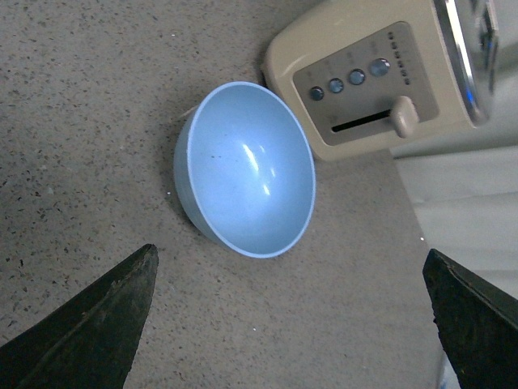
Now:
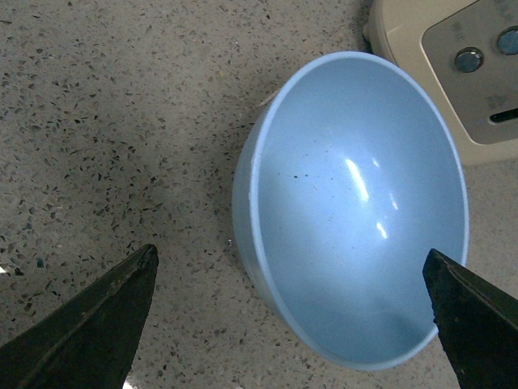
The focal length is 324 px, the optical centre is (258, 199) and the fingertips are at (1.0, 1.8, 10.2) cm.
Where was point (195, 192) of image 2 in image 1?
[147, 159]
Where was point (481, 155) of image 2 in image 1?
[331, 152]
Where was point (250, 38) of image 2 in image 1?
[185, 65]
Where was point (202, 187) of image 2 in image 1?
[152, 156]
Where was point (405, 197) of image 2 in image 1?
[280, 171]
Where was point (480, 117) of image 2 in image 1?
[326, 128]
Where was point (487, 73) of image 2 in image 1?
[326, 102]
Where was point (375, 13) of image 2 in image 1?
[267, 58]
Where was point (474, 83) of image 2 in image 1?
[321, 107]
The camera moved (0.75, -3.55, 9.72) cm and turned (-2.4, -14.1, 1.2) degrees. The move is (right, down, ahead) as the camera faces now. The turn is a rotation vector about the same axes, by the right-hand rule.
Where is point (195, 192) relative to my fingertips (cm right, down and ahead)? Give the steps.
In image 1: (147, 159)
Lens distortion: small
Without the rotation = (147, 159) rotated by (2.4, 14.1, -1.2) degrees = (229, 149)
Shift in y = 149 − 192 = -43 px
Pixels from centre = 149 − 199 = -50 px
Depth = (focal length × move down − pixels from centre × move ahead) ÷ shift = (324 × (-3.55) − (-50) × 9.72) ÷ (-43) = (-1150.2 − (-486)) ÷ (-43) = -664.2 ÷ (-43) = 15.4 cm
Right of the camera = (x − centre x) × depth ÷ focal length = (195 − 258) × 15.4 ÷ 324 = -3.0 cm
Down from the camera = (y − centre y) × depth ÷ focal length = (192 − 199) × 15.4 ÷ 324 = -0.3 cm
Offset = (right, down, depth) − fingertips = (-3.0, -0.3, 15.4) − (1.0, 1.8, 10.2) = (-4.0, -2.1, 5.2) cm
Between the fingers? no
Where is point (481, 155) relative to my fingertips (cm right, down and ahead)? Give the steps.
In image 1: (331, 152)
Lens distortion: small
Without the rotation = (331, 152) rotated by (2.4, 14.1, -1.2) degrees = (421, 130)
Shift in x = 421 − 481 = -60 px
Pixels from centre = 421 − 258 = 163 px
Depth = (focal length × move right − pixels from centre × move ahead) ÷ shift = (324 × 0.75 − 163 × 9.72) ÷ (-60) = (243 − 1584.36) ÷ (-60) = -1341.36 ÷ (-60) = 22.4 cm
Right of the camera ≈ 15.6 cm
Down from the camera ≈ -3.1 cm
Offset = (right, down, depth) − fingertips = (15.6, -3.1, 22.4) − (1.0, 1.8, 10.2) = (14.6, -4.9, 12.2) cm
Between the fingers? no
